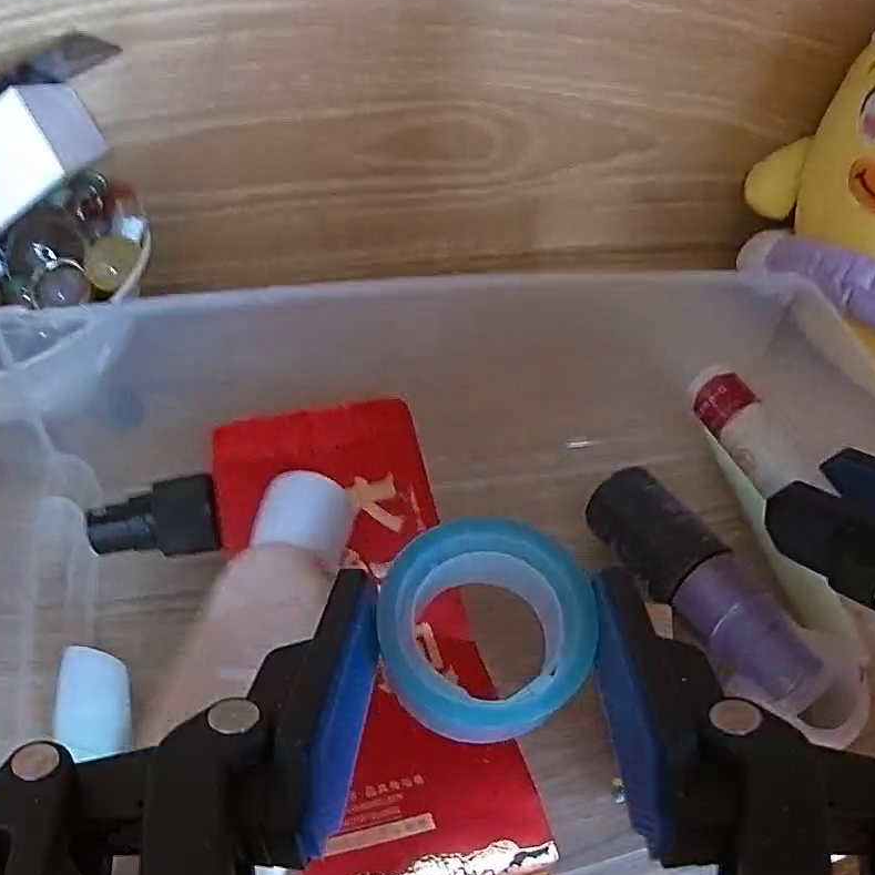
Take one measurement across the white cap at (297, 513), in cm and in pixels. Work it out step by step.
True size ≈ 2.0 cm
Edge pixels: (261, 502), (350, 530)
Apparent size = √((350 − 261)² + (530 − 502)²) = 93 px
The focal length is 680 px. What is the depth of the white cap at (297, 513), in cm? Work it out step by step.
Distance from the camera = focal length × true size ÷ apparent size = 680 × 2.0 ÷ 93 = 14.6 cm
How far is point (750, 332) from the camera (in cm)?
22.1
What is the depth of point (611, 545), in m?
0.20
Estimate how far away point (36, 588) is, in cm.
15.3
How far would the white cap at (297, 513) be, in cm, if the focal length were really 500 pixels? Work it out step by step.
Distance from the camera = focal length × true size ÷ apparent size = 500 × 2.0 ÷ 93 = 10.8 cm
